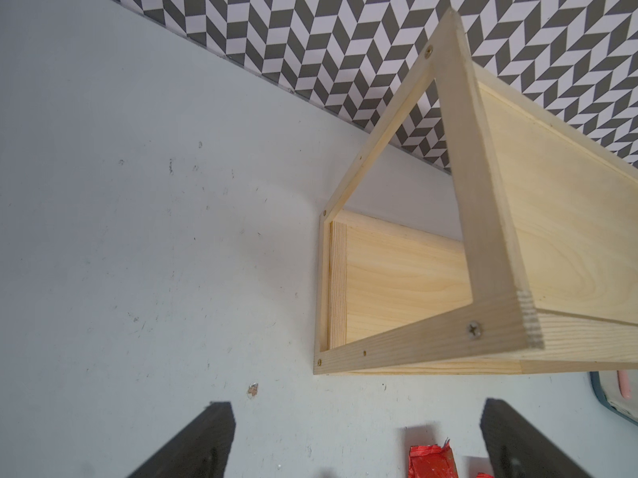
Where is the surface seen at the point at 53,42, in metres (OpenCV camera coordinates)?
(-0.275, -0.191, 0.325)

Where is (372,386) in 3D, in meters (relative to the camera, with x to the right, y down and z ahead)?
(0.061, 0.156, 0.289)

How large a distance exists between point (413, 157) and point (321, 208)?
0.721 feet

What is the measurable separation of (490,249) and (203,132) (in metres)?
0.34

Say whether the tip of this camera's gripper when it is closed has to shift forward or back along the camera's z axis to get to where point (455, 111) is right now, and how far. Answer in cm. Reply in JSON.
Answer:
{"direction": "forward", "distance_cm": 5.2}

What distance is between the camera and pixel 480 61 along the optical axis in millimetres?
358

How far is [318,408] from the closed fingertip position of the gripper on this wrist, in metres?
0.20

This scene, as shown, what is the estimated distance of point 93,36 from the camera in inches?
13.61

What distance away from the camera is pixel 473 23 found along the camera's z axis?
1.072 feet

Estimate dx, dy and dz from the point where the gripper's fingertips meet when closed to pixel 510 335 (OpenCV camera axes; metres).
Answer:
(0.060, -0.024, -0.002)

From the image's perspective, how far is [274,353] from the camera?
26.9 centimetres

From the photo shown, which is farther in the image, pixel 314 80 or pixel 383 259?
pixel 314 80

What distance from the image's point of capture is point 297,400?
0.849 ft

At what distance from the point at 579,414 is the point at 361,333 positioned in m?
0.42

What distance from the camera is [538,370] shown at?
0.35m

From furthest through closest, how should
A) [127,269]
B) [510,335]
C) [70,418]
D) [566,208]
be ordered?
[127,269] → [70,418] → [566,208] → [510,335]

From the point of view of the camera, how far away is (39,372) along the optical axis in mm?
213

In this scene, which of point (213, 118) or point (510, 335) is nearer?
point (510, 335)

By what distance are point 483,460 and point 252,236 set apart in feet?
0.91

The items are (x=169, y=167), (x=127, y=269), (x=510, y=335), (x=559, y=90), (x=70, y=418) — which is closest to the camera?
(x=510, y=335)

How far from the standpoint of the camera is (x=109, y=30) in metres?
0.36

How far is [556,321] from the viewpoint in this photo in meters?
0.12

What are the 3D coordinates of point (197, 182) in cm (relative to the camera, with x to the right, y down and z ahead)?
(-13.2, -5.7, 31.4)

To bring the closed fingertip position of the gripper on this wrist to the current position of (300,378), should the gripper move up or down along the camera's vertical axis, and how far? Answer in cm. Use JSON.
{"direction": "down", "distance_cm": 7.7}

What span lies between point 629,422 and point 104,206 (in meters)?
0.83

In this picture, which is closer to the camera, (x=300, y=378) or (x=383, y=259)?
(x=300, y=378)

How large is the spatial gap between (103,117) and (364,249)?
31.1 cm
